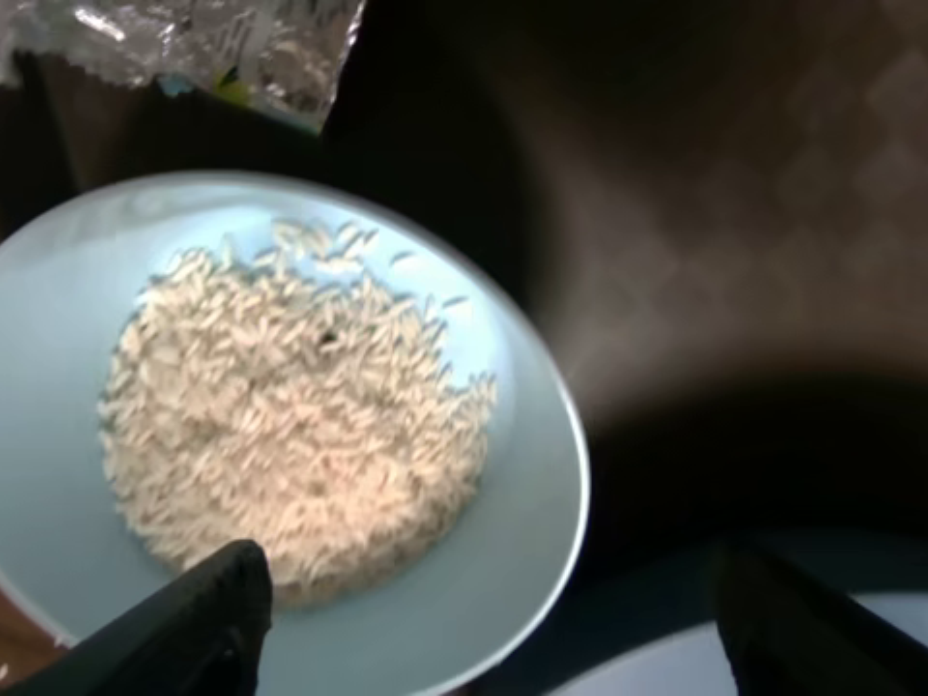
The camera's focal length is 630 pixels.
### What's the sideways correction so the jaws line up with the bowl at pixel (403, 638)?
About 0.8 in left, I think.

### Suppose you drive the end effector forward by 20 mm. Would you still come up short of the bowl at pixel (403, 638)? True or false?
True.

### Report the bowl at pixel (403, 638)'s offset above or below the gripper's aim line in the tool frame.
The gripper should go 2.1 in down.

